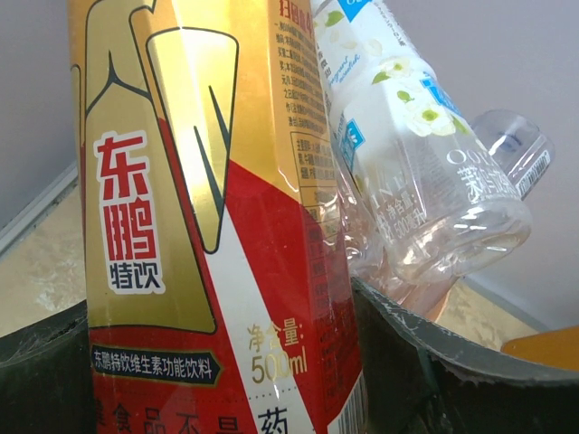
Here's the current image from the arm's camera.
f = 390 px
What distance separates the spot at pixel (175, 385) from the camera? Answer in a sentence.
I'd say 76 millimeters.
Depth estimate for the spot at pixel (362, 156), please. Answer in a sentence.
The spot at pixel (362, 156) sits about 201 millimeters away.
I'm trying to figure out if the spot at pixel (339, 56) or the spot at pixel (205, 244) is closer to the camera. Which? Tell me briefly.
Looks like the spot at pixel (205, 244).
quick q: the spot at pixel (374, 299) under 200 millimeters from the cam? Answer yes or no.
yes
What's nearer the camera in this picture, the spot at pixel (543, 70) or the spot at pixel (305, 47)? Answer in a sentence.
The spot at pixel (305, 47) is nearer.
How much is the distance from the spot at pixel (543, 70) to the spot at pixel (305, 47)? Tell me briefly.
Roughly 368 millimeters.
